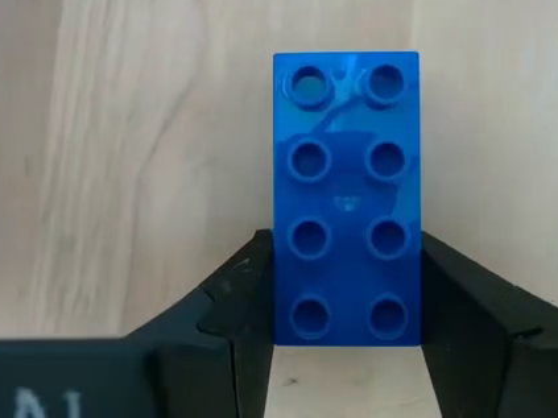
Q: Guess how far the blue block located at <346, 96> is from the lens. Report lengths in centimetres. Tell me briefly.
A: That's 8.9 cm.
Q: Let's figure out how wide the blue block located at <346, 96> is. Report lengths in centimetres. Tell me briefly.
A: Probably around 3.0 cm.
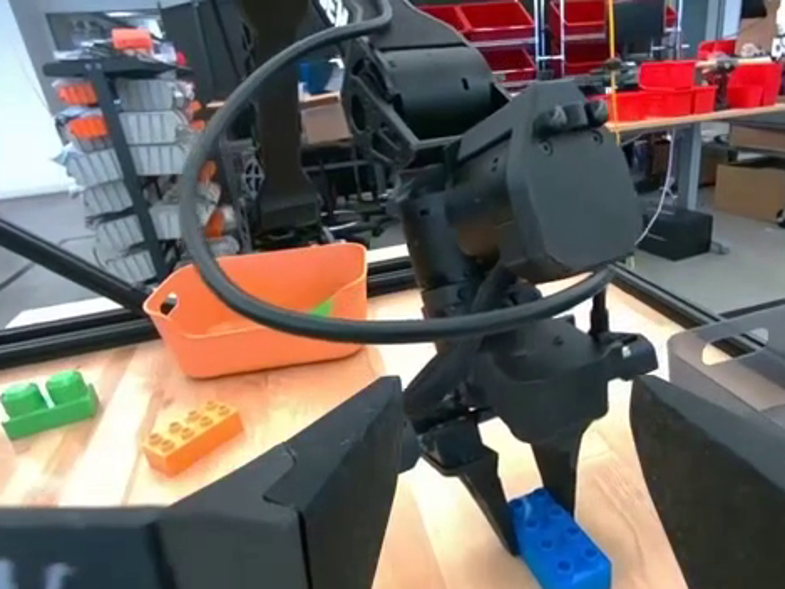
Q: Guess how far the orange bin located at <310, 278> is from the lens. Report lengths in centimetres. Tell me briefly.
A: That's 57.7 cm.
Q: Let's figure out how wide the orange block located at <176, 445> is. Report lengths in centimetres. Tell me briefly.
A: Probably around 3.0 cm.
